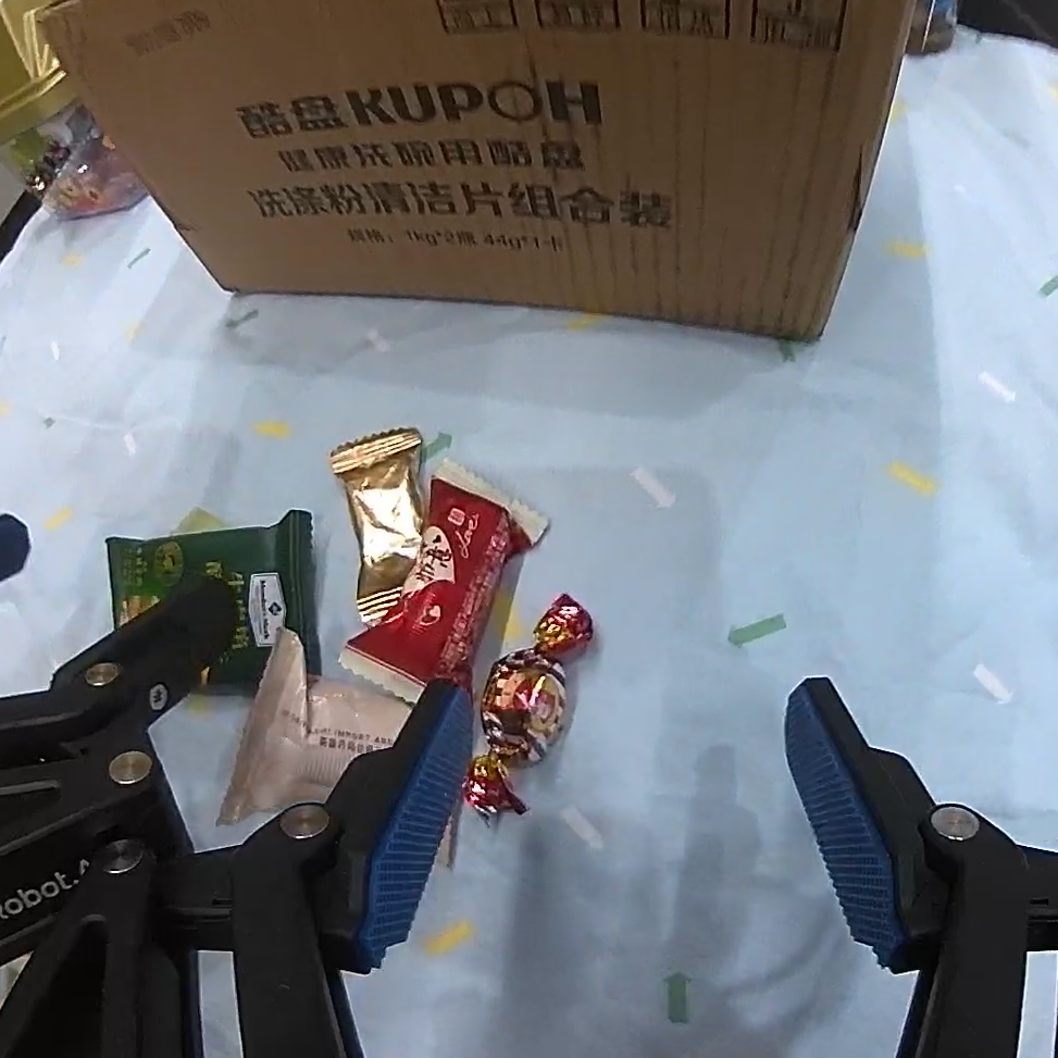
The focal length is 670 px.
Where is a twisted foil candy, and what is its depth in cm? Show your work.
Pixel: (524, 706)
Edges: (482, 693), (568, 718)
Span in pixels = √((568 - 482)² + (718 - 693)²) = 90 px
Physical span ≈ 2.2 cm
Depth = focal length × physical span / span in pixels = 670 × 2.2 / 90 = 16.4 cm
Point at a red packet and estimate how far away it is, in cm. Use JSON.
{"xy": [428, 637], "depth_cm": 15.5}
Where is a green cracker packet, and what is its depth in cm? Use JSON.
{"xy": [265, 564], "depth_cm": 17.1}
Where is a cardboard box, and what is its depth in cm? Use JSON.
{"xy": [579, 49], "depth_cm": 11.5}
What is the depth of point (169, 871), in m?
0.07
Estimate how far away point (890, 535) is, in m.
0.18
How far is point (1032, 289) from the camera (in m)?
0.21
